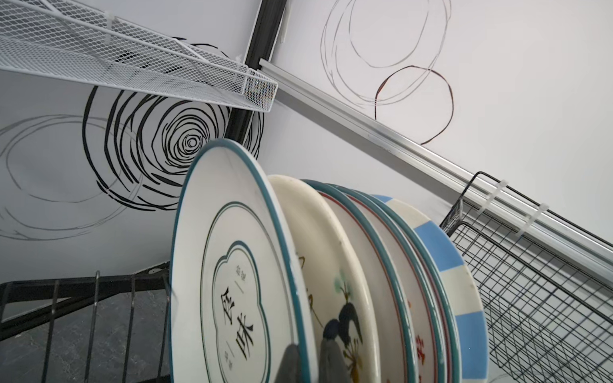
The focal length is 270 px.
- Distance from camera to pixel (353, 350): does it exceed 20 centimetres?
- No
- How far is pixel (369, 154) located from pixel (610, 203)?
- 30.5 centimetres
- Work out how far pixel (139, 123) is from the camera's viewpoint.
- 42.9 centimetres
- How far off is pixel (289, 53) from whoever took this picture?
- 53.1 centimetres
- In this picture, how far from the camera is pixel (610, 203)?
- 31.6 centimetres
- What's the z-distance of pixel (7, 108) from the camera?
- 30.7 centimetres
